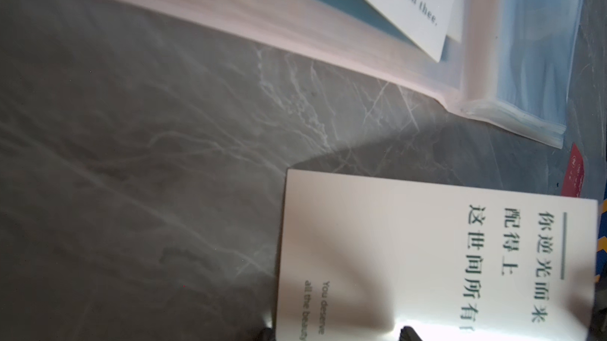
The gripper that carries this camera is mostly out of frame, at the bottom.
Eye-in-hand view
jaws-to-white card seen at (467, 264) translation = 2.3 inches right, 0.4 inches up and 1.1 inches forward
sideways offset of the red card seen at (574, 178) from fingertips = 12.7 inches right
the red card seen at (574, 178) observed depth = 13.5 inches
